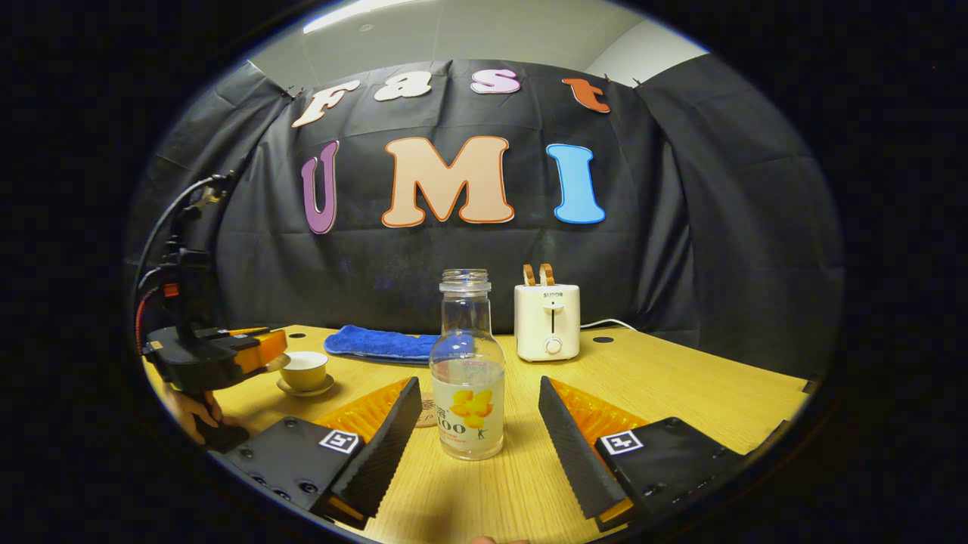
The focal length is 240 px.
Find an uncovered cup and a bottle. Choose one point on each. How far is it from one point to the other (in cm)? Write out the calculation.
Uncovered cup: at (305, 369), depth ≈ 25.5 cm
Bottle: at (466, 370), depth ≈ 17.5 cm
Gap across the image ≈ 25.6 cm
Depth gap = 25.5 - 17.5 = 8.0 cm
Distance = √(gap across the image² + depth gap²) = √(25.6² + 8.0²) = 26.8 cm
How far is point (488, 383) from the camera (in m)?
0.177
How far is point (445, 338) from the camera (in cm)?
19.1
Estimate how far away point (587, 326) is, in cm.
73.3
